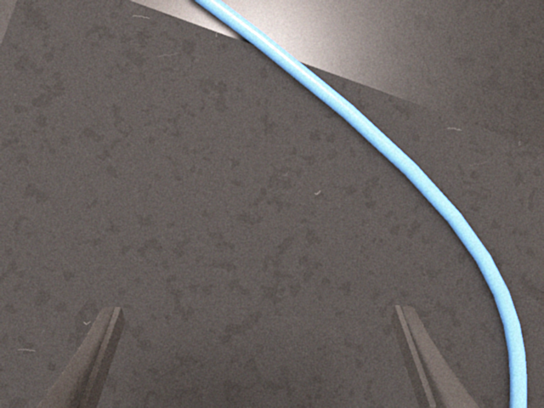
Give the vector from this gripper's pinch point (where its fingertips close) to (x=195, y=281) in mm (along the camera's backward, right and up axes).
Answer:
(-88, -31, -10)

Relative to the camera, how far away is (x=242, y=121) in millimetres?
185

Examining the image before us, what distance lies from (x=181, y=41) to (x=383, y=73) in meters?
0.094

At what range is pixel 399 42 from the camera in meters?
0.193

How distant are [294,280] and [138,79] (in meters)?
0.114

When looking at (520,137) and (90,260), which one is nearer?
(90,260)

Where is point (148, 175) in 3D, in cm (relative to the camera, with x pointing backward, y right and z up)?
(-18.0, -5.5, 1.3)

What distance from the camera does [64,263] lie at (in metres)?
0.176

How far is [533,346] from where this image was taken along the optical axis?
197 mm

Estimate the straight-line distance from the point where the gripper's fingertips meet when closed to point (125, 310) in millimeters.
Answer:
107

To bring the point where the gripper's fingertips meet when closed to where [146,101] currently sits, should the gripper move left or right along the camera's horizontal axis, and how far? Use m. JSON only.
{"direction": "left", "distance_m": 0.053}

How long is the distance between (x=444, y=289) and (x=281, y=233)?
82 mm

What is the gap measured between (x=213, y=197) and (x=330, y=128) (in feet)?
0.204

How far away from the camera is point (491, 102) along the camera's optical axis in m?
0.197

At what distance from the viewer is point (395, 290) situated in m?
0.190

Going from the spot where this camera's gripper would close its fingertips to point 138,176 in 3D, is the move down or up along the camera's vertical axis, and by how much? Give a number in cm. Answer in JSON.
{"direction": "up", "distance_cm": 3.7}

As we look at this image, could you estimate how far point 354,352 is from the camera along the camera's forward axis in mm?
188

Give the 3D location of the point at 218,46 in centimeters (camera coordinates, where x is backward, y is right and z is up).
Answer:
(-18.4, -2.4, 7.1)

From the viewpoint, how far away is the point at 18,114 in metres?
0.175

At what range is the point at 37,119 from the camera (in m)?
0.176

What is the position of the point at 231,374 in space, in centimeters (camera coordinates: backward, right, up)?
(-18.2, -1.8, -7.6)

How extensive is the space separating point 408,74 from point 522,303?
12.3 cm

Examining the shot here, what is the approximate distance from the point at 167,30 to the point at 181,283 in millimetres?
113
